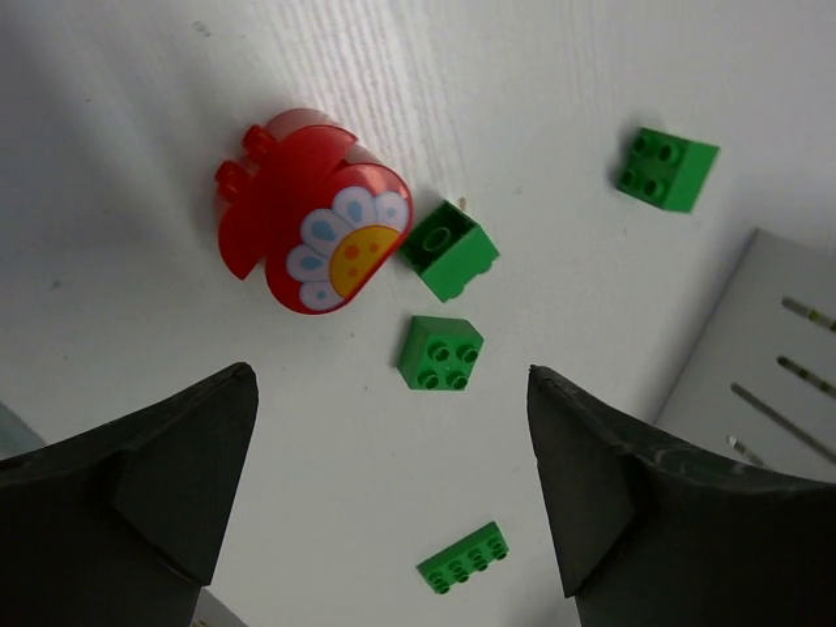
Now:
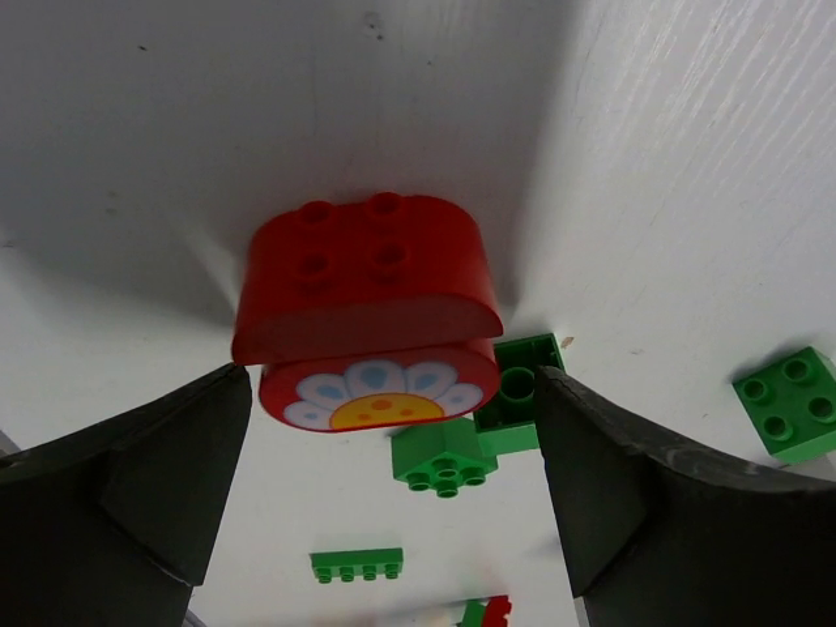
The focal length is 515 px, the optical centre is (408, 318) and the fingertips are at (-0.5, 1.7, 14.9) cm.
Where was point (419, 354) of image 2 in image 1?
[329, 190]
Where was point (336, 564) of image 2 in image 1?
[443, 563]
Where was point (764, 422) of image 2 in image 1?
[643, 188]
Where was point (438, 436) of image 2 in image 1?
[420, 330]
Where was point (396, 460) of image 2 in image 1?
[402, 368]
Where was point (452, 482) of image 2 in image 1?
[457, 370]
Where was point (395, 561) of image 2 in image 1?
[493, 534]
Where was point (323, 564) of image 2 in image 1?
[432, 569]
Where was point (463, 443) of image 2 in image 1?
[438, 324]
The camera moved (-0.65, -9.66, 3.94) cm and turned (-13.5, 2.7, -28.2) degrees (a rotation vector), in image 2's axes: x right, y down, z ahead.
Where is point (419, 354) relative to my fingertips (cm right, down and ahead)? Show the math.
Same point in image 1: (329, 190)
Lens distortion: small
Without the rotation = (329, 190) rotated by (13.5, -2.7, 28.2) degrees = (405, 22)
Disparity in y = 22 - 354 = -332 px
Pixels from centre = 22 - 318 = -296 px
Depth = (focal length × move down - pixels from centre × move ahead) / disparity = (515 × (-9.66) - (-296) × 3.94) / (-332) = (-4974.9 - (-1166.24)) / (-332) = -3808.66 / (-332) = 11.5 cm
Right of the camera = (x - centre x) × depth / focal length = (419 - 408) × 11.5 / 515 = 0.2 cm
Down from the camera = (y - centre y) × depth / focal length = (354 - 318) × 11.5 / 515 = 0.8 cm
From the fingertips = (right, down, depth) - fingertips = (0.2, 0.8, 11.5) - (-0.5, 1.7, 14.9) = (0.7, -0.9, -3.4) cm
Between the fingers? no
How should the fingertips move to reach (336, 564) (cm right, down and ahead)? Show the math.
Same point in image 1: (443, 563)
Lens distortion: small
Without the rotation = (443, 563) rotated by (13.5, -2.7, 28.2) degrees = (335, 415)
Disparity in y = 415 - 564 = -149 px
Pixels from centre = 415 - 318 = 97 px
Depth = (focal length × move down - pixels from centre × move ahead) / disparity = (515 × (-9.66) - 97 × 3.94) / (-149) = (-4974.9 - 382.18) / (-149) = -5357.08 / (-149) = 36.0 cm
Right of the camera ≈ -5.1 cm
Down from the camera ≈ 17.4 cm
From the fingertips = (right, down, depth) - fingertips = (-5.1, 17.4, 36.0) - (-0.5, 1.7, 14.9) = (-4.6, 15.7, 21.1) cm
Between the fingers? no
